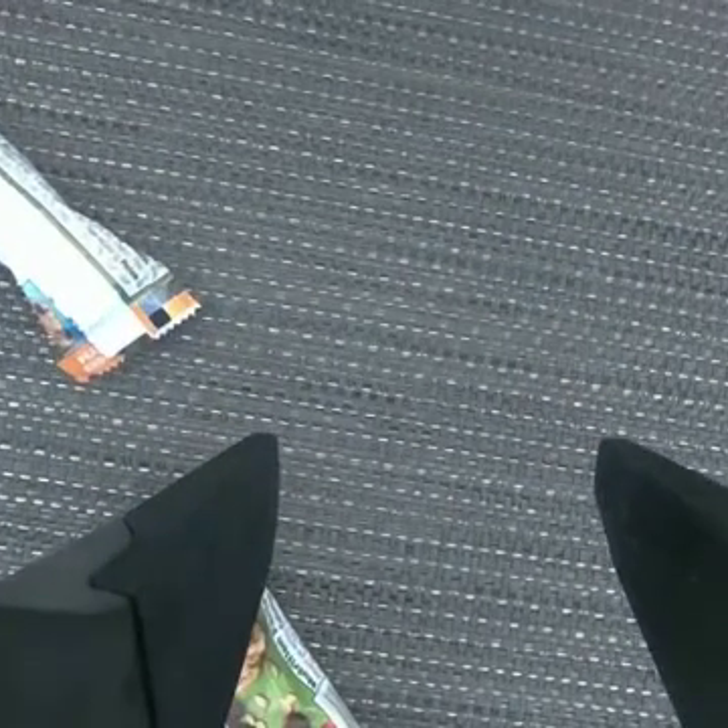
**How far must the fingertips go to be at the silver-blue bar at <7, 193>?
1. 60.4cm 2. 7.4cm 3. 14.9cm 4. 30.0cm**
3

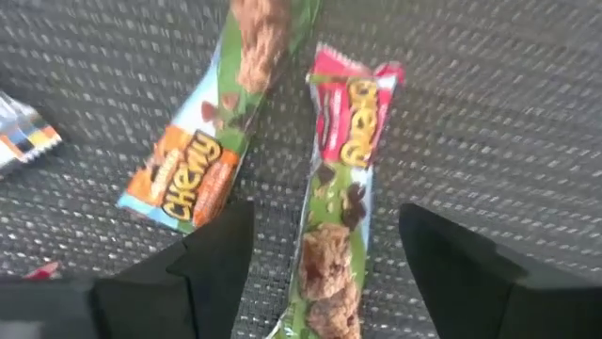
**How far must the fingertips go to be at the pink-topped bar at <339, 226>?**
0.5cm

